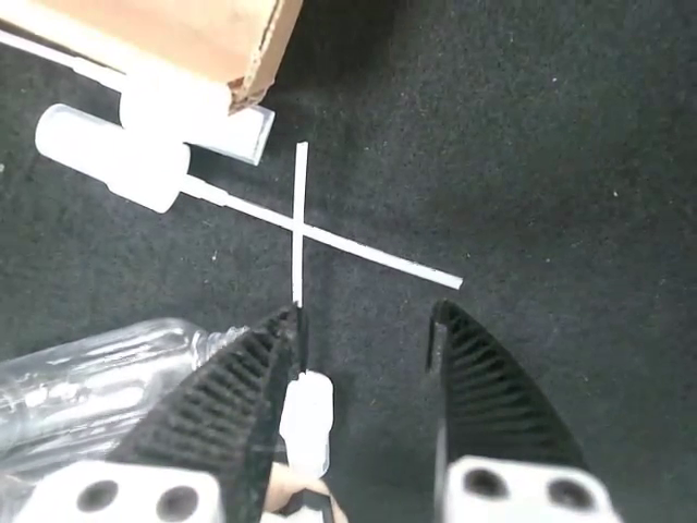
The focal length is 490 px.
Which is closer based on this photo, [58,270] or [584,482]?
[584,482]

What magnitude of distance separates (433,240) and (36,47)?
0.146m

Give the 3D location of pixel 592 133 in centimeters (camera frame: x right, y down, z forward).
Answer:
(8.2, -4.1, 16.3)

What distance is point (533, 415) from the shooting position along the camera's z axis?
9.3 cm

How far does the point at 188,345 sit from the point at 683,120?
189 millimetres

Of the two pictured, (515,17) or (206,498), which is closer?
(206,498)

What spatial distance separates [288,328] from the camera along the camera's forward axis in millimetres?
124

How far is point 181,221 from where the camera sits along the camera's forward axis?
0.180 meters

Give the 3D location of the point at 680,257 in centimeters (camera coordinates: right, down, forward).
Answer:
(12.2, 0.0, 17.9)

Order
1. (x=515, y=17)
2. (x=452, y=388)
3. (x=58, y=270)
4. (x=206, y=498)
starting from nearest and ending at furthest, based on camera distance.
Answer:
(x=206, y=498) → (x=452, y=388) → (x=515, y=17) → (x=58, y=270)

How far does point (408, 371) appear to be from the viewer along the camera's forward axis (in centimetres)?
20.3

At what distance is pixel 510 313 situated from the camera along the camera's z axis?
7.50 inches

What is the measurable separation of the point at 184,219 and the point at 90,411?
0.285 ft

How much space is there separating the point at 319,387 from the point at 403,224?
0.075 meters

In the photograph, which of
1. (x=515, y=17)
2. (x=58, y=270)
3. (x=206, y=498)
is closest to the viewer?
(x=206, y=498)

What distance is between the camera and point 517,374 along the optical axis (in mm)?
104

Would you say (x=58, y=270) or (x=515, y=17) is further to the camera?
(x=58, y=270)

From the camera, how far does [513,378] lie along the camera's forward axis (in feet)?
0.338

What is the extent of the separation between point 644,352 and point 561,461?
14.0 cm

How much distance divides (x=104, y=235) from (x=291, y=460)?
0.117m

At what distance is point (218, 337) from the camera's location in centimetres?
19.2

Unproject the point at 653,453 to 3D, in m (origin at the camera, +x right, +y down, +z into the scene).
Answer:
(0.136, 0.086, 0.216)

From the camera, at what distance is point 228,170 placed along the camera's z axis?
17.1cm
